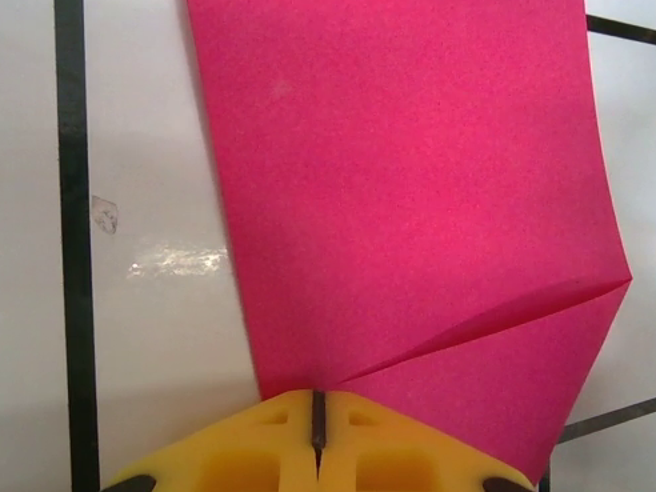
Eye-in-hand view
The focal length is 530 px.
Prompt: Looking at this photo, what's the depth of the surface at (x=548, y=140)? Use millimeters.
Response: The depth is 122 mm.

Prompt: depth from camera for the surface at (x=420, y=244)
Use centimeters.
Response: I'd say 10.5 cm.

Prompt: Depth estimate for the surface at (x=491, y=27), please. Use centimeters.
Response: That's 11.1 cm.

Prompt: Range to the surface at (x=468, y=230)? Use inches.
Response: About 4.3 in.

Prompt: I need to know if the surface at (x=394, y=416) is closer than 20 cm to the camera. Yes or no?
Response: Yes

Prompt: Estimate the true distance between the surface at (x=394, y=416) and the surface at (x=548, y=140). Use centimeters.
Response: Just about 7.6 cm.

